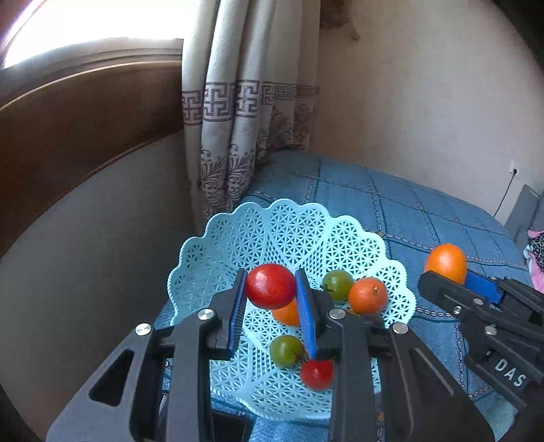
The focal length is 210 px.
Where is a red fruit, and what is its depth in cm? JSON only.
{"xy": [271, 286], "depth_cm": 10.7}
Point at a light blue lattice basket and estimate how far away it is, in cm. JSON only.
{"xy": [288, 234], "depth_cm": 24.4}
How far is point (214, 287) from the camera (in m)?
0.19
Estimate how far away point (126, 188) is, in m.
0.21
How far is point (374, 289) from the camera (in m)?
0.16
